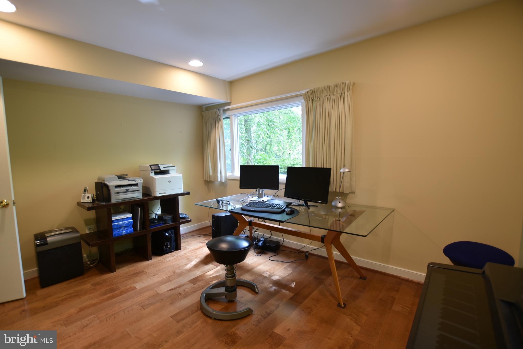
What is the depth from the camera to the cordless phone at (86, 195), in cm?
273.5
